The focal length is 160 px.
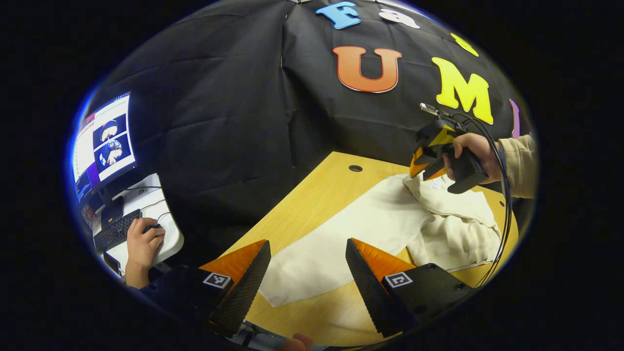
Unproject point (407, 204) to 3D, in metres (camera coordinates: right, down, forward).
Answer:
(0.250, 0.071, 0.343)

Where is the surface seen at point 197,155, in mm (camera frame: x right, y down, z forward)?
(-469, -116, 514)

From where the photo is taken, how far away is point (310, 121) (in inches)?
27.79

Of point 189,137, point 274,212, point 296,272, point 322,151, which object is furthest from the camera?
point 322,151

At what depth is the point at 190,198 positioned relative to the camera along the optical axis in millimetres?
564

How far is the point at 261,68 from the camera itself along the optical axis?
508 millimetres

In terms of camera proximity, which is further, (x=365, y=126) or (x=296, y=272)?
(x=365, y=126)

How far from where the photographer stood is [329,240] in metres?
0.27

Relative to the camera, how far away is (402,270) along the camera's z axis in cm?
7.7

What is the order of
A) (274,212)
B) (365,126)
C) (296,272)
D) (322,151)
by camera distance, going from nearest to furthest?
(296,272), (274,212), (365,126), (322,151)

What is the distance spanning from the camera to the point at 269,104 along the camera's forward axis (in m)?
0.62

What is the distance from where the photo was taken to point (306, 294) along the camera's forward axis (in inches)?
6.96

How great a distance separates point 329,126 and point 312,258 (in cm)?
62.4

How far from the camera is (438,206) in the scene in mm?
329

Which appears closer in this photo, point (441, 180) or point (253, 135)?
point (441, 180)

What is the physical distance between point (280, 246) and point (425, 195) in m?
0.43

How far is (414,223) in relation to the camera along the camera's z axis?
27.5 cm

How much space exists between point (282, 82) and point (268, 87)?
0.08m

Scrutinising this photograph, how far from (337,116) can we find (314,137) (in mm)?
166

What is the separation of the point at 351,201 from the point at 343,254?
180mm

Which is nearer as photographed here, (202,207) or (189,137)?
(189,137)

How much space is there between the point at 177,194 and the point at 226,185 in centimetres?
26.2

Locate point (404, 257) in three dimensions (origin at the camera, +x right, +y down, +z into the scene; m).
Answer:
(0.179, 0.168, 0.221)
